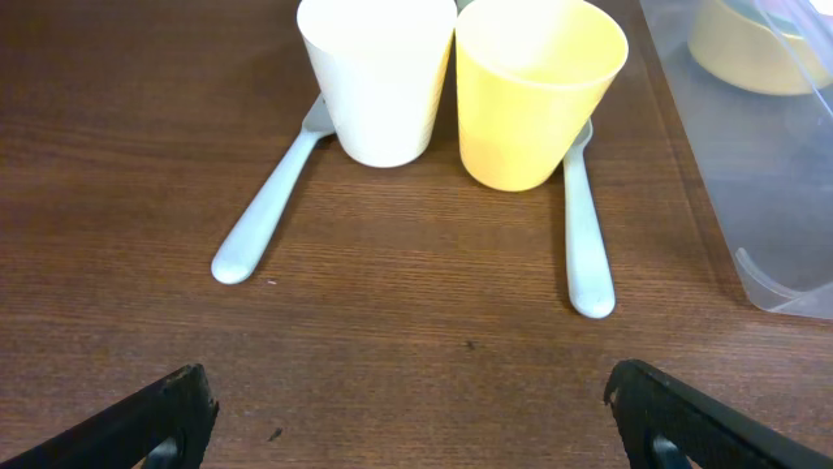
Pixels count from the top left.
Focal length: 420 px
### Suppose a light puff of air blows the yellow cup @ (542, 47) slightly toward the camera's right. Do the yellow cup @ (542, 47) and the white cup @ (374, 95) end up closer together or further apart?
further apart

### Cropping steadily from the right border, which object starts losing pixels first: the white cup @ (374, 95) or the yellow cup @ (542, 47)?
the yellow cup

